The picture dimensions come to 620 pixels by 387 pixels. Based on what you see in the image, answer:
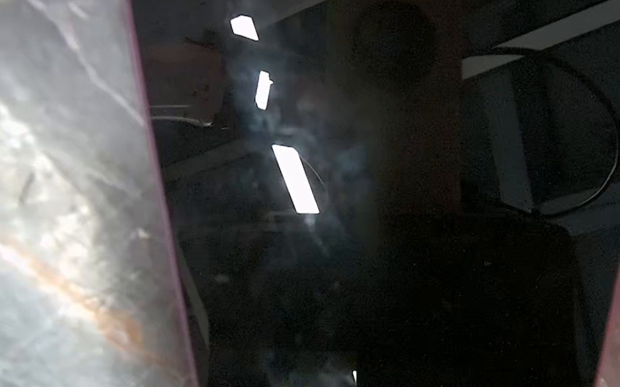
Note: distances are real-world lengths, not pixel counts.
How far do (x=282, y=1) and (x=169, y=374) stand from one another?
0.068 metres

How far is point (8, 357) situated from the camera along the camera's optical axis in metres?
0.087

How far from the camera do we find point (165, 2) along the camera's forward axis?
0.071 meters

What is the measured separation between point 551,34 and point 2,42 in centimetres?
8.3

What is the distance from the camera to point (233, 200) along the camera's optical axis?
7.9 cm

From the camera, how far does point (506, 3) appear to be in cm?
7.2

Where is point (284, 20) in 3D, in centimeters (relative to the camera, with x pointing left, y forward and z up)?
(0.3, 7.2, 2.4)

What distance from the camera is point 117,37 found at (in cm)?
7.2

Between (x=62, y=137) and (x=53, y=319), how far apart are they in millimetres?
31

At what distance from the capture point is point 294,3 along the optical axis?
0.072 meters

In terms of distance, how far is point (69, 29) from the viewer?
7.1 cm

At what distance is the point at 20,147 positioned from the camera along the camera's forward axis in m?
0.076

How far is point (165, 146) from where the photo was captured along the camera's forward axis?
0.253 feet

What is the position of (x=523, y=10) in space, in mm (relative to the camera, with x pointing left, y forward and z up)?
(-36, 73, 29)

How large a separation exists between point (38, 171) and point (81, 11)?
0.076 feet

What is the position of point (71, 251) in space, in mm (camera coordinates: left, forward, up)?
(38, 82, -9)
